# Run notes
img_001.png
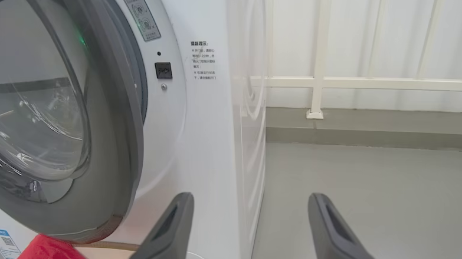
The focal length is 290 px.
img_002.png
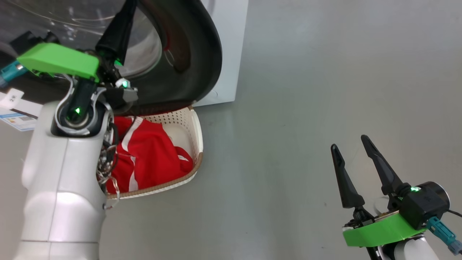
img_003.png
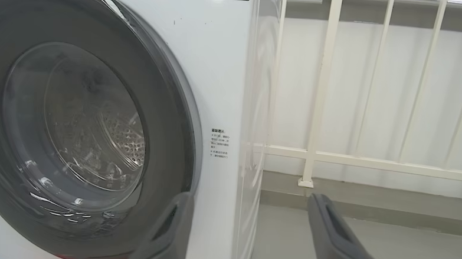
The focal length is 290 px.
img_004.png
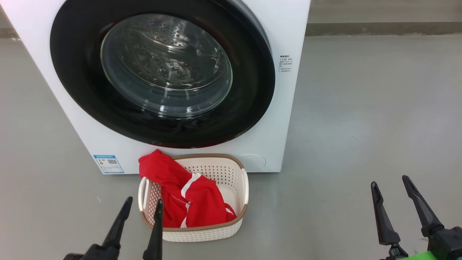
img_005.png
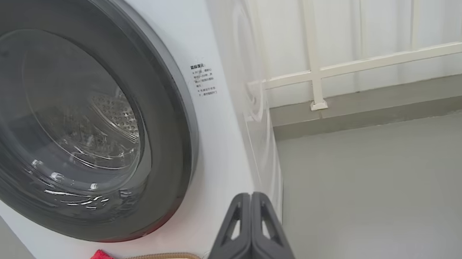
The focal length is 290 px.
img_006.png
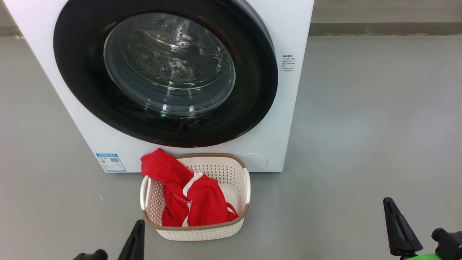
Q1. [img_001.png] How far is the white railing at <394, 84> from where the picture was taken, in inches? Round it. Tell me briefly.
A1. It's 43 in away.

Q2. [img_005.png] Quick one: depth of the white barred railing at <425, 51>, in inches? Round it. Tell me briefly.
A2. I'd estimate 43 in.

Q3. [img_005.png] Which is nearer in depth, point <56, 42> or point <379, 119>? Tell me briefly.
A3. Pretty sure it's point <56, 42>.

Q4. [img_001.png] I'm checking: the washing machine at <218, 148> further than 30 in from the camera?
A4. no

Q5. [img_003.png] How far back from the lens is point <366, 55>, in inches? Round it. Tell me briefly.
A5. Approximately 47 in.

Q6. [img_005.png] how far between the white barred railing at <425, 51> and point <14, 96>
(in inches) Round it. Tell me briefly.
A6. Somewhere around 51 in.

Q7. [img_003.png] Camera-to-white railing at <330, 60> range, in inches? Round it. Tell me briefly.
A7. It's about 44 in away.

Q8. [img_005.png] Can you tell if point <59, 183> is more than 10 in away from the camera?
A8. yes

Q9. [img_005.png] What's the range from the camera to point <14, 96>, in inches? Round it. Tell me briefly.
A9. The camera is 21 in from point <14, 96>.

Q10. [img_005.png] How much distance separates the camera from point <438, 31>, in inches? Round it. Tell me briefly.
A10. Around 44 in.

